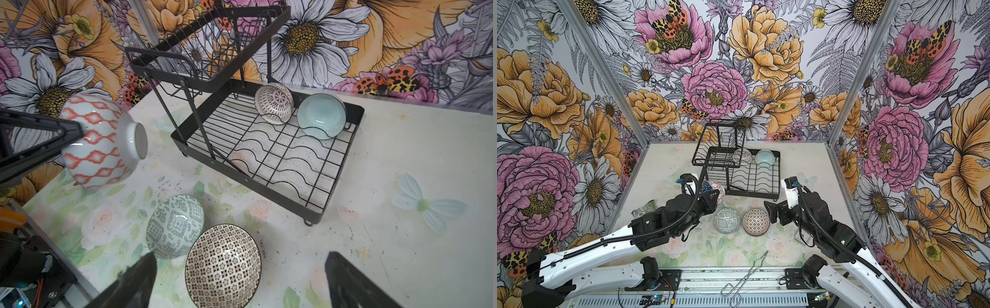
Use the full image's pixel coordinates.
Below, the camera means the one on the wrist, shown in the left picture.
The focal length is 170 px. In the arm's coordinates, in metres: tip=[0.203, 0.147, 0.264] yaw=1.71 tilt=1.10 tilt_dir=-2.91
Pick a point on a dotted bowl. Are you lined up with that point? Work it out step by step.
Dotted bowl: at (222, 264)
Spot straight below the gripper: (265, 284)
Error right in the picture ≈ -0.074 m
Error up in the picture ≈ 0.028 m
Picture right, in the arm's axes = (cos(yaw), sin(yaw)) = (cos(1.71), sin(1.71)) = (-0.139, 0.990)
Picture up, in the arm's axes = (-sin(yaw), cos(yaw)) = (-0.990, -0.139)
Move = error right × picture right + error up × picture up = -0.074 × (-0.139, 0.990) + 0.028 × (-0.990, -0.139) = (-0.017, -0.077) m
Goal = tip + move = (0.203, 0.147) + (-0.017, -0.077) = (0.186, 0.070) m
Length of the move = √((-0.017)² + (-0.077)²) = 0.079 m
Lined up (within 0.02 m)? 0.079 ≥ 0.02, so no
